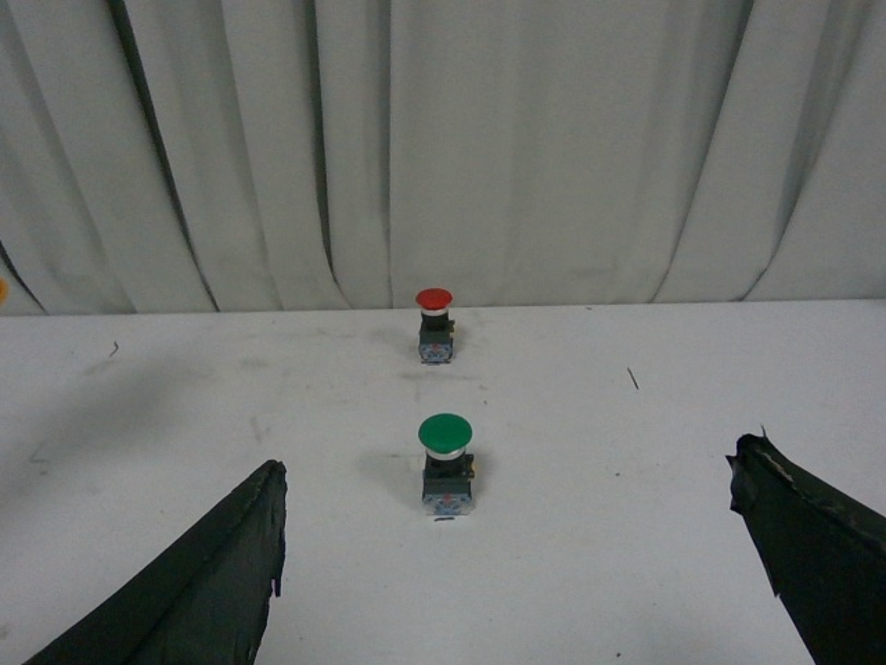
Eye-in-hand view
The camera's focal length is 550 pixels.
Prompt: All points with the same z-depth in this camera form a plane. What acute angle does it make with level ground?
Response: 60 deg

